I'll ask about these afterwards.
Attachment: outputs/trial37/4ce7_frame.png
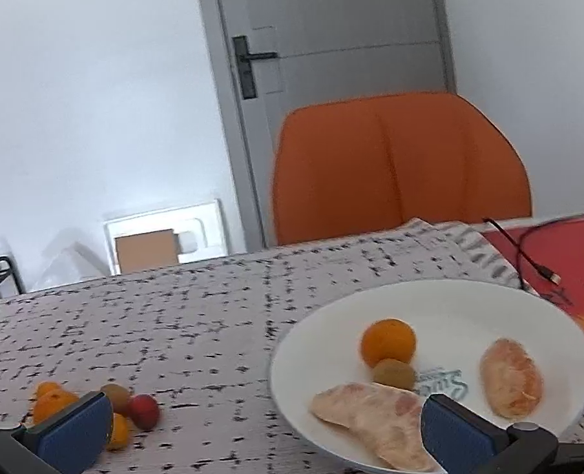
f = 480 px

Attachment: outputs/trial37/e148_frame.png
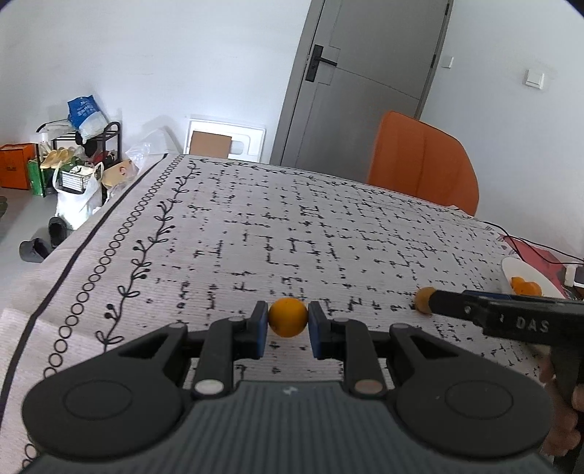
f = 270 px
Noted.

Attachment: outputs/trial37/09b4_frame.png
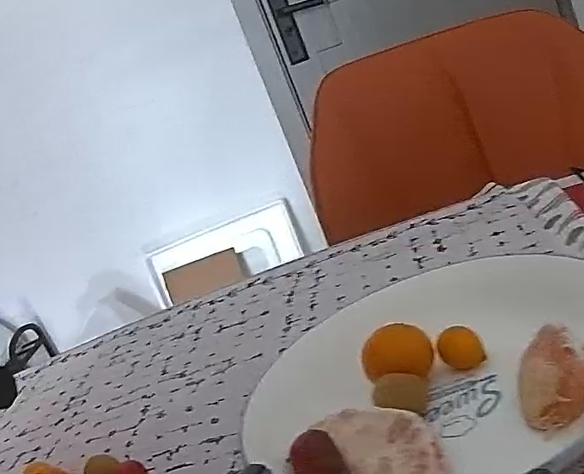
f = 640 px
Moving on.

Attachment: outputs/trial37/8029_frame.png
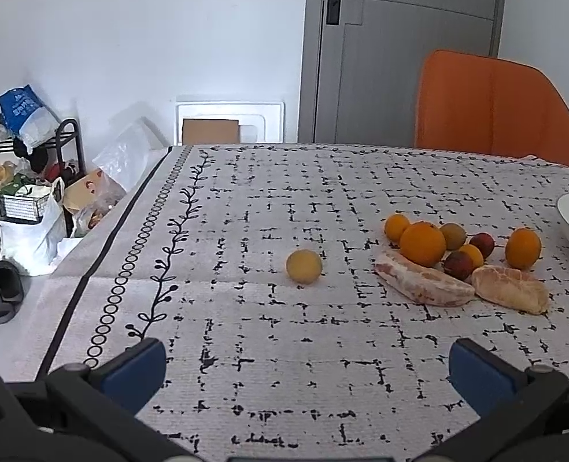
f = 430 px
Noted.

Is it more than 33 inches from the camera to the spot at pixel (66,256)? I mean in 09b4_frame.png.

Yes

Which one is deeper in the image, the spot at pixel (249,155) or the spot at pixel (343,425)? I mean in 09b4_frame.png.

Farther: the spot at pixel (249,155)

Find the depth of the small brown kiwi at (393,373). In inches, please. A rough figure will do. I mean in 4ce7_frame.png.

The depth is 11 inches.

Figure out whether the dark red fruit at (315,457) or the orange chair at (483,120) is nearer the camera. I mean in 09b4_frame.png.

That's the dark red fruit.

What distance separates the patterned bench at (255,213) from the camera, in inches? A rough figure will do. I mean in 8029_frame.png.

The depth is 17 inches.

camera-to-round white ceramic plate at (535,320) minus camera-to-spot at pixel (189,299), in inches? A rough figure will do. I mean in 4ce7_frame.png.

Approximately -7 inches.

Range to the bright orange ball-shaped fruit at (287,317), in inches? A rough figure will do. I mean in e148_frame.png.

5 inches.

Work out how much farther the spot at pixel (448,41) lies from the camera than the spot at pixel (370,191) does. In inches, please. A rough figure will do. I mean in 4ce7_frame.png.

The spot at pixel (448,41) is 32 inches farther back.

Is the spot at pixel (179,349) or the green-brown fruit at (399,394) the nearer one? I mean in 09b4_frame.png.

Pretty sure it's the green-brown fruit at (399,394).

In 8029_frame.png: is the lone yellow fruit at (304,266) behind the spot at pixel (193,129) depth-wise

No

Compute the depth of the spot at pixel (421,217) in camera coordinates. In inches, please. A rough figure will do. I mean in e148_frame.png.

16 inches.

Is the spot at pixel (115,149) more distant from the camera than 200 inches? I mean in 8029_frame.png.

No

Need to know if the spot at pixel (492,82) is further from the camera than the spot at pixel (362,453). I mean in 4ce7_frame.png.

Yes

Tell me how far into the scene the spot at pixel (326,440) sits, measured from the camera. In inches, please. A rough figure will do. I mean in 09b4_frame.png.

Roughly 11 inches.

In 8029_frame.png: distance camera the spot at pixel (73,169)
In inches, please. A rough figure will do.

I'd say 72 inches.

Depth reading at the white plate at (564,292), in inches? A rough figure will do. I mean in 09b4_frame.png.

I'd estimate 13 inches.

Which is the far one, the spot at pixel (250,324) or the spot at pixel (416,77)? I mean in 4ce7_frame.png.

I think the spot at pixel (416,77).

